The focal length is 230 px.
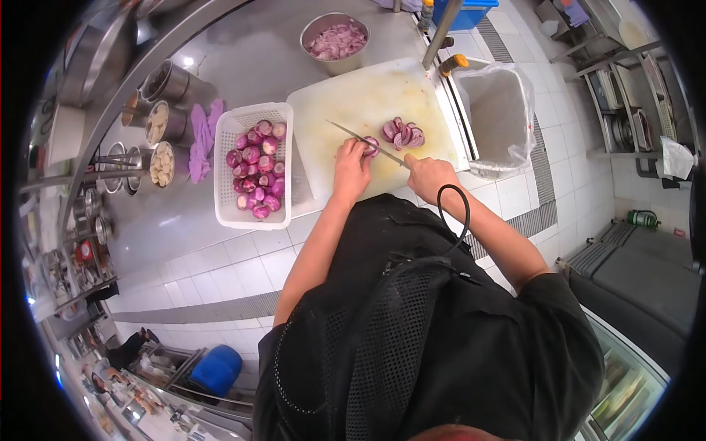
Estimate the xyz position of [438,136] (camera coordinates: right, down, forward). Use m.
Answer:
(0.191, -0.203, 0.532)

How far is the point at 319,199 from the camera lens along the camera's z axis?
1.893 ft

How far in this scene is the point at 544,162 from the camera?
129.1cm

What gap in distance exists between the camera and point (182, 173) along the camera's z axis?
22.87 inches

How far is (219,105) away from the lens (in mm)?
547

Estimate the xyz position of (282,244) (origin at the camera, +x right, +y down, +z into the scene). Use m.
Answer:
(-0.555, 0.192, 1.469)

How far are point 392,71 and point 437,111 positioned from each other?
16.2 cm

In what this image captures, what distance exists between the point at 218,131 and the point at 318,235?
403 mm

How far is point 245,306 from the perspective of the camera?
1.593 meters

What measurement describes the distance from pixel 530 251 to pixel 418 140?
368mm

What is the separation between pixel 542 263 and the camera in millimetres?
308

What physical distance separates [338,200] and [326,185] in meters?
0.114

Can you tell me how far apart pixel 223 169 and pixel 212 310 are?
1775 mm

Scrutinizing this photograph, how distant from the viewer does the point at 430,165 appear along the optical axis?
1.349 feet

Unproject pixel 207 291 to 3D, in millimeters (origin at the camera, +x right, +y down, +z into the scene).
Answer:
(-1374, 667, 1564)

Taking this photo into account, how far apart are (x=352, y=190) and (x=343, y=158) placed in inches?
2.94

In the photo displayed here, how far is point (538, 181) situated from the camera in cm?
131.0

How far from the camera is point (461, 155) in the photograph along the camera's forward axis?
56.5 cm
